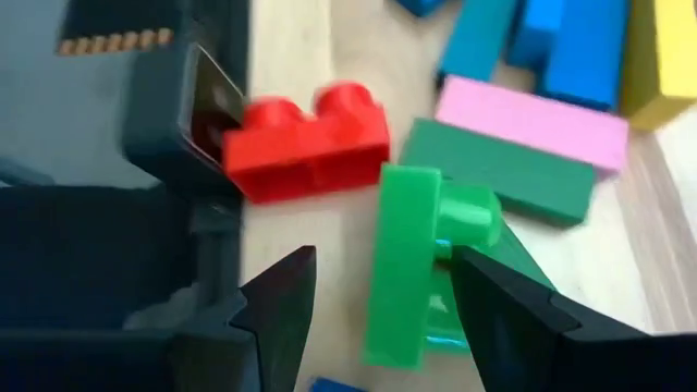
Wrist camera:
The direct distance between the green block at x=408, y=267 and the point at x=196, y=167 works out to 0.085 m.
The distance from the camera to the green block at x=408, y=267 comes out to 0.108 m.
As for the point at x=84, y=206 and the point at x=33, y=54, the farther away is the point at x=33, y=54.
